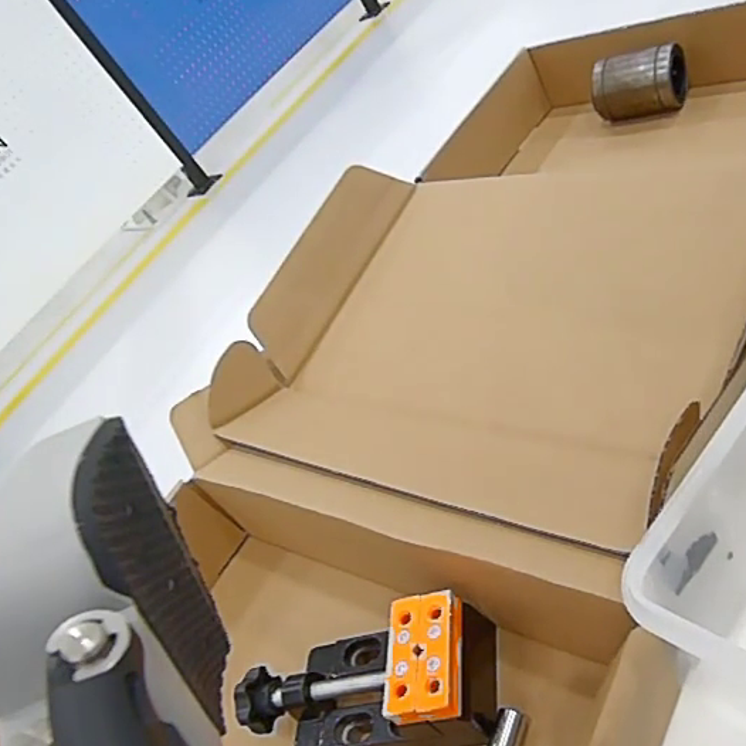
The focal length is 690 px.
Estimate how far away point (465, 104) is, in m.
2.451
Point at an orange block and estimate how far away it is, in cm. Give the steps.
Location: (427, 626)
Opposite edges: (422, 594), (422, 721)
Apparent span = 721 − 594 = 127 px
True span ≈ 5.6 cm
Depth = focal length × true span / apparent span = 690 × 5.6 / 127 = 30.4 cm
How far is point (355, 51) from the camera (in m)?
3.292
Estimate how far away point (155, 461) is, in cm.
184.7
